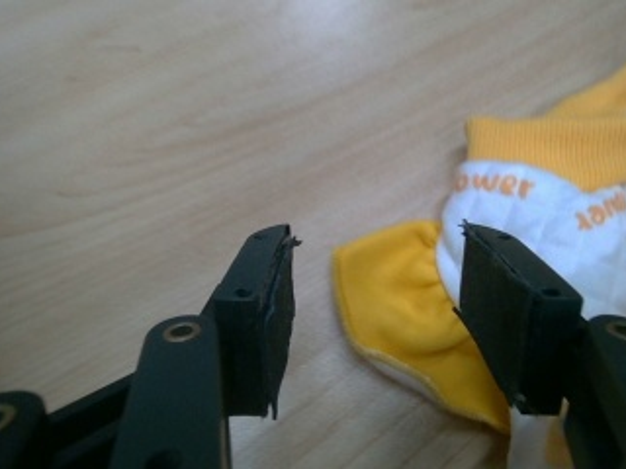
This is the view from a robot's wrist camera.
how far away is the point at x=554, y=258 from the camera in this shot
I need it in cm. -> 10.7
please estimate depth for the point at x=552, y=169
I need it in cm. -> 13.3
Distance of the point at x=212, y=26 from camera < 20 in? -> Yes.
